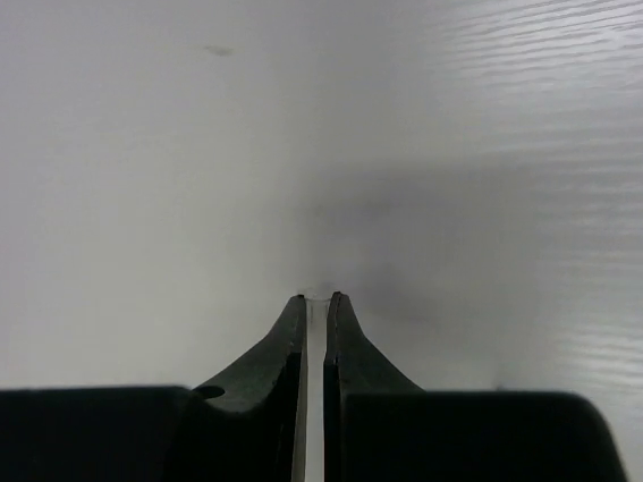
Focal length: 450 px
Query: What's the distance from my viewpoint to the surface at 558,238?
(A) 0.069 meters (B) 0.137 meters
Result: B
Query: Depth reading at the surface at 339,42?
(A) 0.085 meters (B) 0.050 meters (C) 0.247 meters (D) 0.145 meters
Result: D
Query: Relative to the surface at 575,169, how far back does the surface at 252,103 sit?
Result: 0.028 meters
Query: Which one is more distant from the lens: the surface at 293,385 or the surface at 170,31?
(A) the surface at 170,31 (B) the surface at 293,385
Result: A
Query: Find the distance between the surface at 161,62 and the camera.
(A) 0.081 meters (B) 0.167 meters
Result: B
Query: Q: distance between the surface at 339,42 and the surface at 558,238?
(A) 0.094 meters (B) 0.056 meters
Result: A
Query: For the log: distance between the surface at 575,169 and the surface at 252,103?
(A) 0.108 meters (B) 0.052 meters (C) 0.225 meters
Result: A
